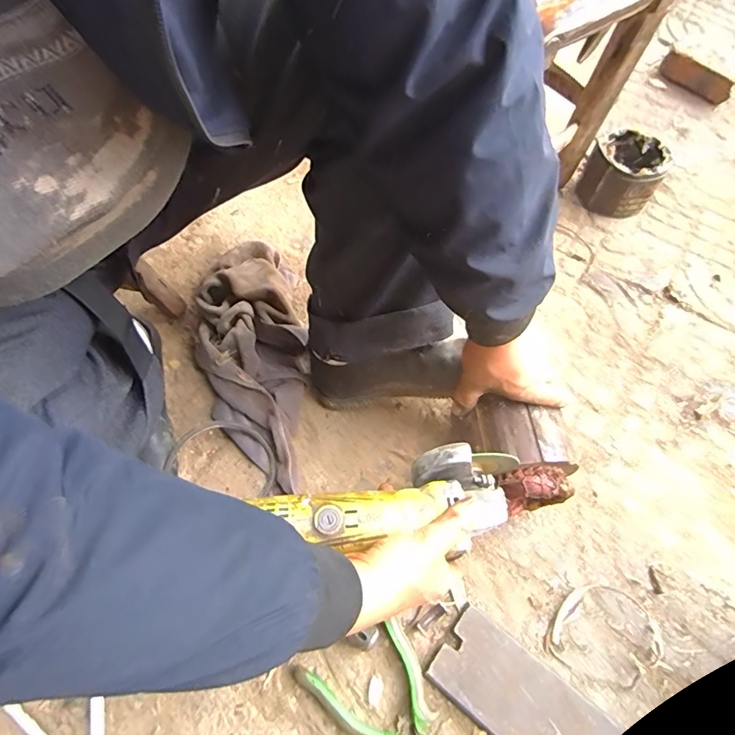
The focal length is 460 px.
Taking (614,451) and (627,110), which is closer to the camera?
(614,451)

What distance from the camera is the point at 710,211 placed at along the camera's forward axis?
83.4 cm

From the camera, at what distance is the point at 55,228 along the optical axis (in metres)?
0.229

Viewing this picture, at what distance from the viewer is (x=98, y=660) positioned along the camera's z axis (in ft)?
0.667

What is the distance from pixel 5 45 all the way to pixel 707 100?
49.41 inches

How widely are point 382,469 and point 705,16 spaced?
56.30 inches

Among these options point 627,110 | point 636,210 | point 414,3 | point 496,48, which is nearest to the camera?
point 414,3

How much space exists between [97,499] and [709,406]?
0.740 meters

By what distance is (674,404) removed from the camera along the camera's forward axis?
2.127ft

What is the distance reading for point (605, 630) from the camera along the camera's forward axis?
52.0 cm

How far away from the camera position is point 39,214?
0.725 ft

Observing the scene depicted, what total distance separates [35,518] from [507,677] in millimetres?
480

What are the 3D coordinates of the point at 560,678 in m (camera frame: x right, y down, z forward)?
(0.203, 0.326, 0.481)

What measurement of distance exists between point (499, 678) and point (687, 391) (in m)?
0.466

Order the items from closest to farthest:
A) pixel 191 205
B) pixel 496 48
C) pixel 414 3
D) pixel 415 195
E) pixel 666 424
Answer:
pixel 414 3
pixel 496 48
pixel 415 195
pixel 191 205
pixel 666 424

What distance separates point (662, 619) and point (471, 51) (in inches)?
23.80

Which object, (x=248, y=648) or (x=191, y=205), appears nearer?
(x=248, y=648)

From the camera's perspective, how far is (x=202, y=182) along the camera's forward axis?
424 mm

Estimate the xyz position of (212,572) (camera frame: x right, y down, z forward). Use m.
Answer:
(-0.083, 0.111, 0.247)

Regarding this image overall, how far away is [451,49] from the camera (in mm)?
231

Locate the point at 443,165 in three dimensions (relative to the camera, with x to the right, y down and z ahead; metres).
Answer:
(0.045, -0.120, 0.272)

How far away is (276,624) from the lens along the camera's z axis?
0.267 meters

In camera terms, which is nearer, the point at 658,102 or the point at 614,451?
the point at 614,451
